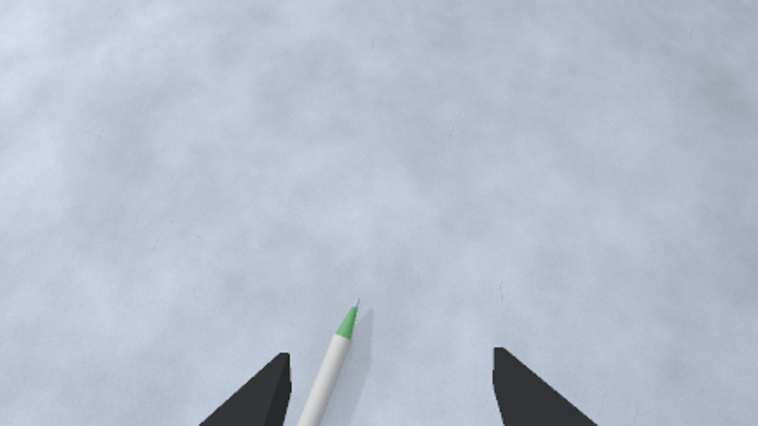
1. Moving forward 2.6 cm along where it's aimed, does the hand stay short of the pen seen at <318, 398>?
Yes
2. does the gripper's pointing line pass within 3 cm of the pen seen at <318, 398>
No
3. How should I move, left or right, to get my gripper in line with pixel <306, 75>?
left
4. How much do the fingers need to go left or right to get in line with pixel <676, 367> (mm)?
right by 120
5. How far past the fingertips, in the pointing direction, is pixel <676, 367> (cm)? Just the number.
6.4
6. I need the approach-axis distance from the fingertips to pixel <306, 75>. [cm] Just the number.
17.1
